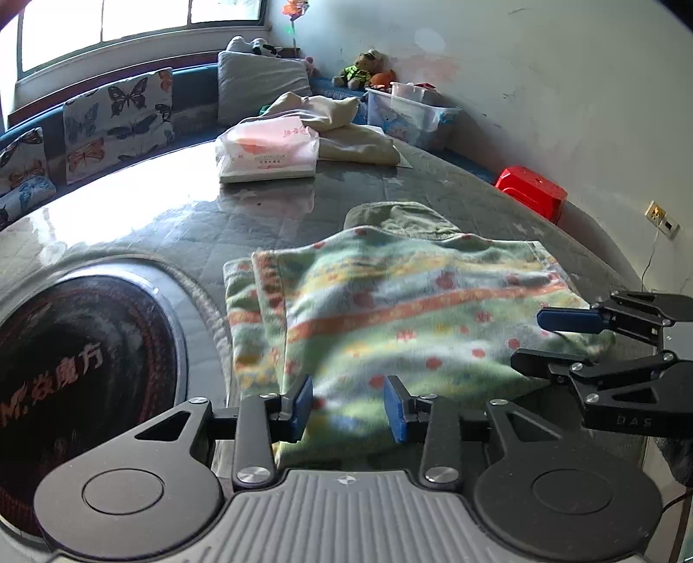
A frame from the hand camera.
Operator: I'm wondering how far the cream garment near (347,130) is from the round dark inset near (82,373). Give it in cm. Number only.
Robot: 48.7
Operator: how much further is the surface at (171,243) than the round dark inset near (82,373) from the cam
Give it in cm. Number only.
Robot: 10.2
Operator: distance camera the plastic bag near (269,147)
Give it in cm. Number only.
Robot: 34.9
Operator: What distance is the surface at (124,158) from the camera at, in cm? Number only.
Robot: 117.3
